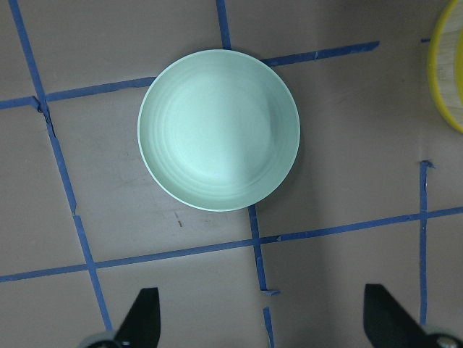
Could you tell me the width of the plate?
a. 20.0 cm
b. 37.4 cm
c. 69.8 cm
a
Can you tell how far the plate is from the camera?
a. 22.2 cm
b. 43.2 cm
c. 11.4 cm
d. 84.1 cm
b
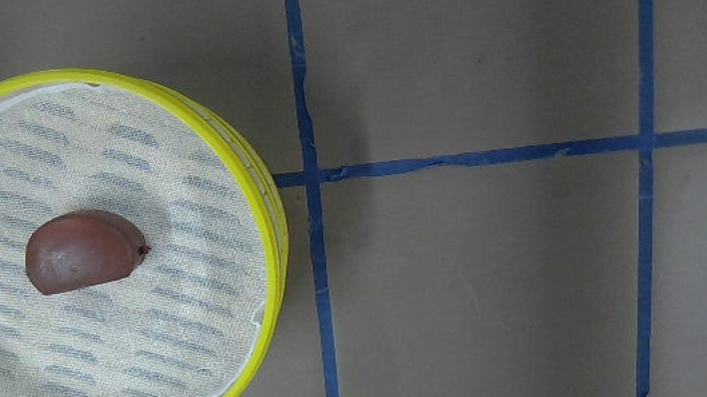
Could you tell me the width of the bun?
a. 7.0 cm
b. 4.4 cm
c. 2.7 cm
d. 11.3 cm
b
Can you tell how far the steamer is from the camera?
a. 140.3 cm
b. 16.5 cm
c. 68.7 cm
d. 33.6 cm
d
